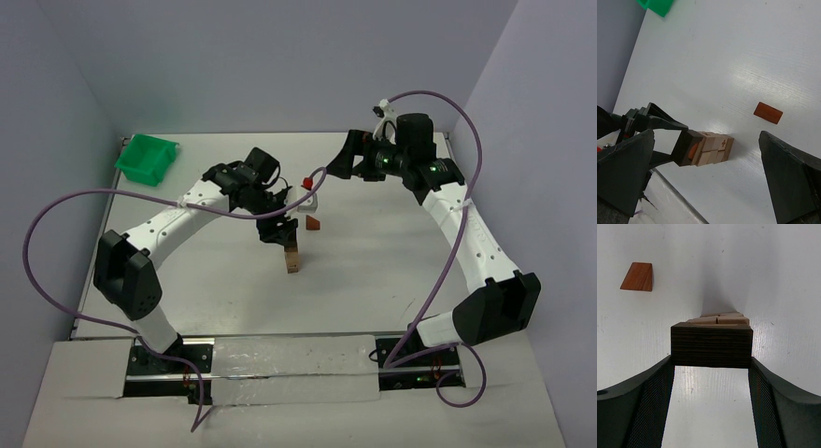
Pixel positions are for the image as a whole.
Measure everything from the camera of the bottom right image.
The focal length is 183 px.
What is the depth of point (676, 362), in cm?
13.7
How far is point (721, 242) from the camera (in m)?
0.272
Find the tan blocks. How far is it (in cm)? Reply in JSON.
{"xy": [720, 319], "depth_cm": 17.1}
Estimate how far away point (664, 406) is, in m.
0.119
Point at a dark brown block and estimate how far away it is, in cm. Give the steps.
Location: (711, 346)
Edges: (670, 343), (751, 346)
Apparent span = √((751 - 670)² + (346 - 343)²) = 81 px
Physical span ≈ 5.9 cm
Depth = focal length × physical span / apparent span = 183 × 5.9 / 81 = 13.3 cm
